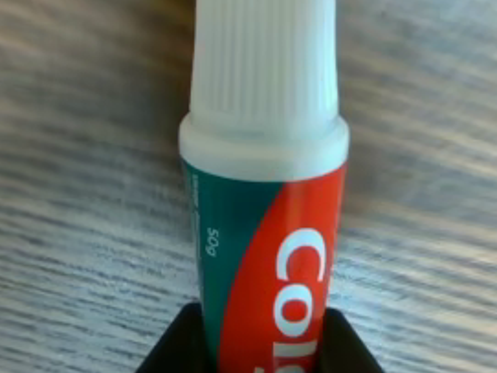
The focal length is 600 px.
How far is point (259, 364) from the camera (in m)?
0.075
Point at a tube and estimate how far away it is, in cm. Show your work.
Location: (261, 133)
Opposite edges: (191, 204), (340, 204)
Size in pixels = 340 - 191 = 149 px
Real size: about 1.8 cm
Depth = focal length * real size / size in pixels = 600 * 1.8 / 149 = 7.2 cm
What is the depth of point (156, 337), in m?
0.116
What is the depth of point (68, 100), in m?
0.104
